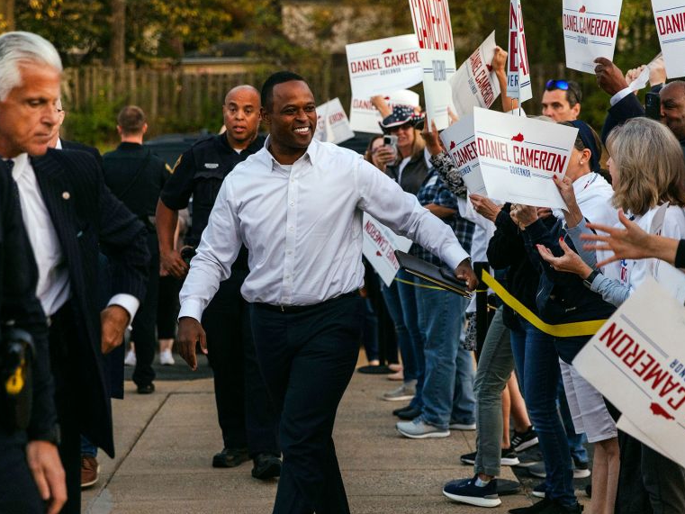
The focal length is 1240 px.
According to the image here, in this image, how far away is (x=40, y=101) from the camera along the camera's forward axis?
3.61 m

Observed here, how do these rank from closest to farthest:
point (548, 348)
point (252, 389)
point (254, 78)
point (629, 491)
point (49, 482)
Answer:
point (49, 482) → point (629, 491) → point (548, 348) → point (252, 389) → point (254, 78)

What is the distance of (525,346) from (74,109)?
89.0 feet

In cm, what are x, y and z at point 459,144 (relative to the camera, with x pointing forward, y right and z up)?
(555, 52, 50)

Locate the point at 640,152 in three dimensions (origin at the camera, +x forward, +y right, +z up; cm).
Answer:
(488, 116, 41)

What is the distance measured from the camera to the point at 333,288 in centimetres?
525

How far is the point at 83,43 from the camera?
38094 millimetres

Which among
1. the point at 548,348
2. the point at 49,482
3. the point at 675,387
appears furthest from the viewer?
the point at 548,348

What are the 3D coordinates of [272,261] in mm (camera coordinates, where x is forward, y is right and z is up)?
(5299, -300, -19)

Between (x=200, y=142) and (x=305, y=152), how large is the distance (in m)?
2.58

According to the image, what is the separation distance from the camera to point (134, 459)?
310 inches

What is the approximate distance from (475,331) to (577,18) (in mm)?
1956

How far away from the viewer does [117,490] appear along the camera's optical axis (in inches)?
278

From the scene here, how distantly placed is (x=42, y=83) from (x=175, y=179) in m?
4.26

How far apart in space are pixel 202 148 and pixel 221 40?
113 ft

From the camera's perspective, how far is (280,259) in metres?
5.27

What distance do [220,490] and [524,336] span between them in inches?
80.5

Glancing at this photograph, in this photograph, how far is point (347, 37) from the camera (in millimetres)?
32083

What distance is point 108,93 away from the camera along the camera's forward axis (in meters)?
31.8

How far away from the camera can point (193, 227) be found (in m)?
7.91

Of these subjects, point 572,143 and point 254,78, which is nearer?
point 572,143

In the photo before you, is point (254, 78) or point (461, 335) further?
point (254, 78)

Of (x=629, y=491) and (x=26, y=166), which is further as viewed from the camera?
(x=629, y=491)
